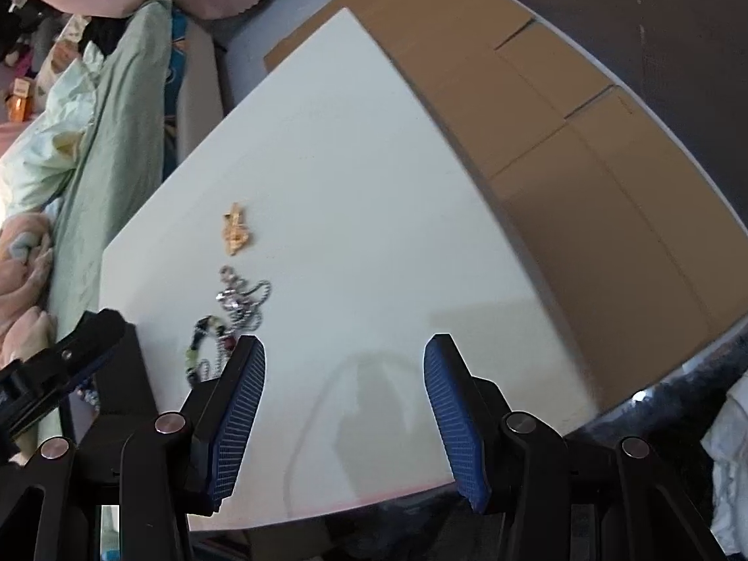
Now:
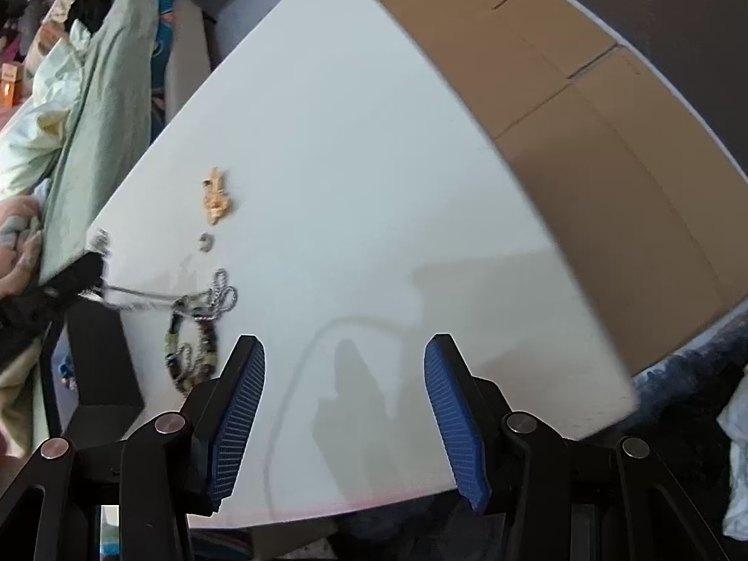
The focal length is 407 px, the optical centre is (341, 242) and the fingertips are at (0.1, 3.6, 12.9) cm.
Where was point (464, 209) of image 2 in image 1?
[461, 247]
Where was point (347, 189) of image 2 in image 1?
[360, 230]
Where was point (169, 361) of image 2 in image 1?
[189, 375]
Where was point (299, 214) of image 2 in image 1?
[316, 250]
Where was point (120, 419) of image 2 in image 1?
[128, 424]
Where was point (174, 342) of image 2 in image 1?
[194, 357]
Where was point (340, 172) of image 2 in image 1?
[354, 213]
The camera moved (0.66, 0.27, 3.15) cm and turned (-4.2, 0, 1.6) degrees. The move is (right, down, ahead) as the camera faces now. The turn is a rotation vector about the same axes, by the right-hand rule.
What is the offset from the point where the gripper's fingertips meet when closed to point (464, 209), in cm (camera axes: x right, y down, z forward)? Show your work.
Match in image 1: (461, 247)
Lens distortion: small
Without the rotation = (461, 247) rotated by (4.2, 0, -1.6) degrees = (461, 214)
Shift in y = 214 − 209 = 5 px, too small to triangulate
Depth by eye ≈ 16.2 cm
Right of the camera ≈ 5.1 cm
Down from the camera ≈ -1.4 cm
From the fingertips = (right, down, depth) − fingertips = (5.1, -1.4, 16.2) − (0.1, 3.6, 12.9) = (5.0, -5.0, 3.3) cm
Between the fingers? no
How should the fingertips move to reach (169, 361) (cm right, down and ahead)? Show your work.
Match in image 1: (189, 375)
Lens distortion: too large to triangulate
Depth by eye ≈ 27.1 cm
Right of the camera ≈ -12.6 cm
Down from the camera ≈ 8.7 cm
From the fingertips = (right, down, depth) − fingertips = (-12.6, 8.7, 27.1) − (0.1, 3.6, 12.9) = (-12.7, 5.1, 14.2) cm
Between the fingers? no
